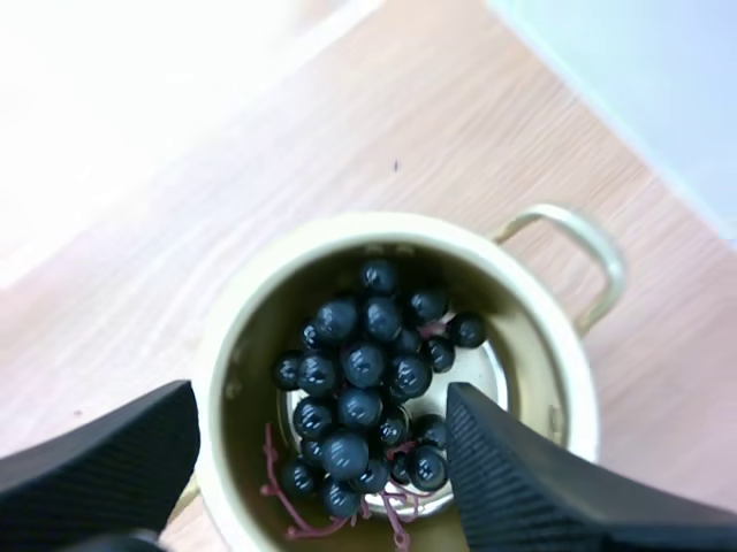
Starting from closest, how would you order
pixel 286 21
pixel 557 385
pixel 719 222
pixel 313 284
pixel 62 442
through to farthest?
1. pixel 62 442
2. pixel 557 385
3. pixel 313 284
4. pixel 719 222
5. pixel 286 21

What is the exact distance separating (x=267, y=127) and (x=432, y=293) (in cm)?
16.7

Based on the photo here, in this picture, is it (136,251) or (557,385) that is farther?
(136,251)

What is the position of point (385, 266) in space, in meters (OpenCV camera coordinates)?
(0.006, -0.007, 0.205)

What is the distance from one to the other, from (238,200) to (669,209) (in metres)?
0.260

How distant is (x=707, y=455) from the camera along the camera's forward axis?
23.1 centimetres

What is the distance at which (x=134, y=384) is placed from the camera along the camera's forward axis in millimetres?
268

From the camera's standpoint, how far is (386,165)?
280 mm

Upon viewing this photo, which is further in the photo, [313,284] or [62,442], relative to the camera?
[313,284]

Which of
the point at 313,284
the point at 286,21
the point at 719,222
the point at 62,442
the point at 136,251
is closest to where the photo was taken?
the point at 62,442

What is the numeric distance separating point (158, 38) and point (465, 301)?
285 mm

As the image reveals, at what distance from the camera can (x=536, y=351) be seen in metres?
0.189

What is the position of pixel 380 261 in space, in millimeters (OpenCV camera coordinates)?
(4, -9, 206)

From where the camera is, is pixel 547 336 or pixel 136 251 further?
pixel 136 251

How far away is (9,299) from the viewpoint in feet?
0.941

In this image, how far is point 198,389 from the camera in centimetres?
19.0

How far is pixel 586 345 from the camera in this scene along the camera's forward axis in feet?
0.814

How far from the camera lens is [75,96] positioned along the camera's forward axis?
12.28 inches

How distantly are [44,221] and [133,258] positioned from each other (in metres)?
0.072

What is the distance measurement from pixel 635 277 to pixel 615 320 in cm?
2.7

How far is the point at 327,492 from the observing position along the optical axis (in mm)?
193

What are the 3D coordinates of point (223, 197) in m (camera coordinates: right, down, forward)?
(-0.095, -0.054, 0.286)

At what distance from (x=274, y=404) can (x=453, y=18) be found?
0.884 feet
